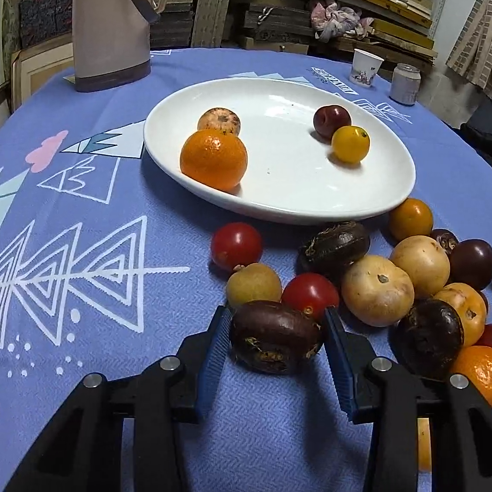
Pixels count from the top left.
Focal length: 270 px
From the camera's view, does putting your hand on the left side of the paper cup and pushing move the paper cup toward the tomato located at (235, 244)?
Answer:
No.
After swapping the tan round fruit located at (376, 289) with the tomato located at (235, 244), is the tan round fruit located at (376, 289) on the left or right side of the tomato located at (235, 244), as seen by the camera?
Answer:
Left.
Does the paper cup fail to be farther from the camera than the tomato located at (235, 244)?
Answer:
No.
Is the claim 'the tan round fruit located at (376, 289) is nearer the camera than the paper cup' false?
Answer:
No.
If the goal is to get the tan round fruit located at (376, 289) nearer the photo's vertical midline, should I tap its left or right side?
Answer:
Right.
